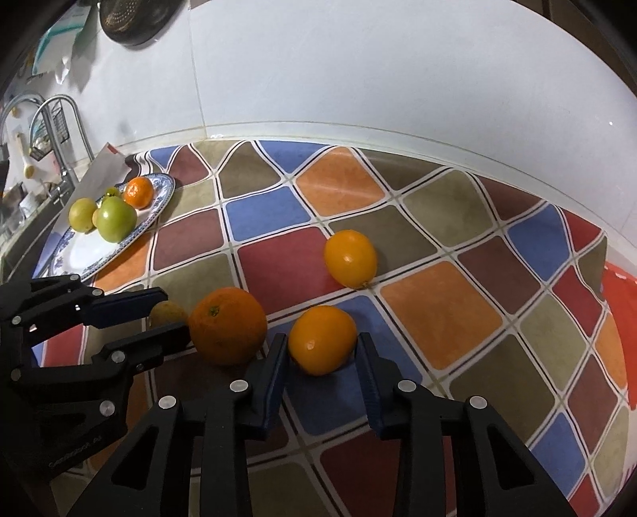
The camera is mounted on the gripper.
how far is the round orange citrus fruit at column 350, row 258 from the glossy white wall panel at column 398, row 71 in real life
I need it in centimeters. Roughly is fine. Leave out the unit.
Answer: 18
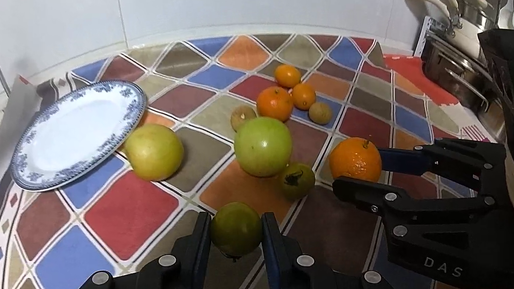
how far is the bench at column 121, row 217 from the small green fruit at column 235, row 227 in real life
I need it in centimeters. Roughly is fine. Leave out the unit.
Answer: 12
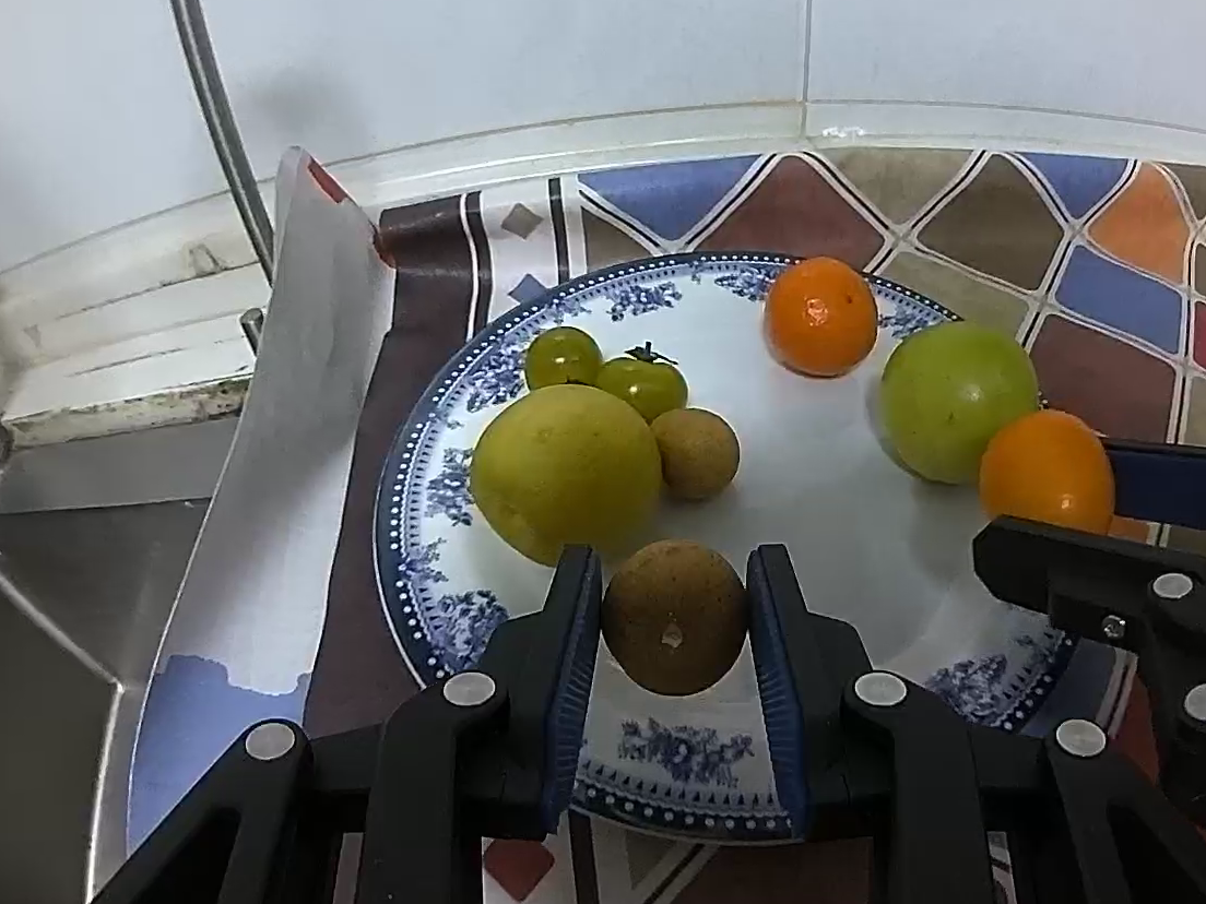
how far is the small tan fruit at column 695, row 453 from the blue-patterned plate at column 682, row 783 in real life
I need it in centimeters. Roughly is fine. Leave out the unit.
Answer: 9
